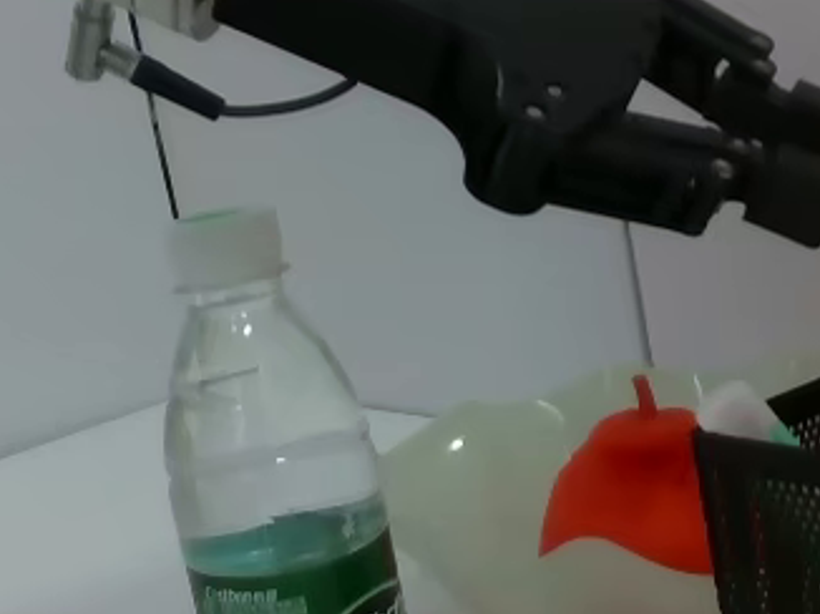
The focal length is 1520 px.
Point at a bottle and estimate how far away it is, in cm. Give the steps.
Location: (267, 441)
Edge pixels: (185, 545), (382, 507)
Span in the image = √((382 - 185)² + (545 - 507)²) = 201 px
Actual span ≈ 5.6 cm
Distance = focal length × actual span / span in the image = 1520 × 5.6 / 201 = 42.3 cm
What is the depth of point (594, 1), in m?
0.357
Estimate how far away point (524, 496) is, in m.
0.612
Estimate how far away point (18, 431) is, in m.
0.966
